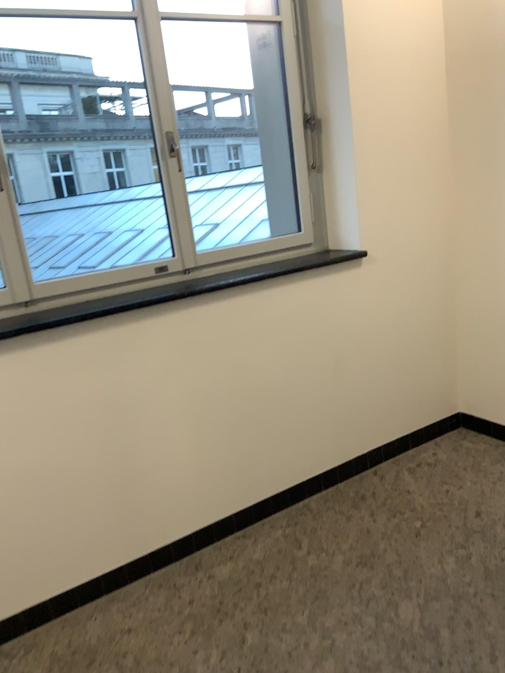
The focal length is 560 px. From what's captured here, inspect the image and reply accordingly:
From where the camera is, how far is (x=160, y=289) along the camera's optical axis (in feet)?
7.21

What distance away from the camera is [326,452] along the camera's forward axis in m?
2.68

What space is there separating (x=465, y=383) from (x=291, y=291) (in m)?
1.28

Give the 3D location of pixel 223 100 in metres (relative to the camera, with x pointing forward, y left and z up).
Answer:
(4.40, 0.22, 1.80)

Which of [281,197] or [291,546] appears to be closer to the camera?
[291,546]

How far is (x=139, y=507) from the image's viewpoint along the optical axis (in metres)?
2.20

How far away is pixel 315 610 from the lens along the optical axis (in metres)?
1.95

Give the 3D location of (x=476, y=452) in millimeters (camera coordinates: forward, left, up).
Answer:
(2852, -1145, -627)

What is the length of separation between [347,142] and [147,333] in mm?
1245

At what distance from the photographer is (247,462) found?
2.45 m

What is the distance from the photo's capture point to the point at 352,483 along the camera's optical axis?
2701mm

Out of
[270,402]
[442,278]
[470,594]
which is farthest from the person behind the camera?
[442,278]

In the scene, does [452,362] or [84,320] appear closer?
[84,320]

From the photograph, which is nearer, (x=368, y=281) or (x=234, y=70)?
(x=368, y=281)

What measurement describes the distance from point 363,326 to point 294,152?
2.86ft

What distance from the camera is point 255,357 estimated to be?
93.8 inches

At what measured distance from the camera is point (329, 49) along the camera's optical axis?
2422 millimetres

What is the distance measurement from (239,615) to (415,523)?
846 millimetres

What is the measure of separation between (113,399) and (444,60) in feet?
7.27

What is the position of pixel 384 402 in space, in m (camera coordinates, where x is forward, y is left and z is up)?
(2.84, -0.67, -0.37)

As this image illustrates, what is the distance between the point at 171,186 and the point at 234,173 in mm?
2455

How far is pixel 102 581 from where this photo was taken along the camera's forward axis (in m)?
2.15

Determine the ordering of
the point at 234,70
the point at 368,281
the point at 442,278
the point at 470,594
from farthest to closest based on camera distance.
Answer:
the point at 234,70
the point at 442,278
the point at 368,281
the point at 470,594
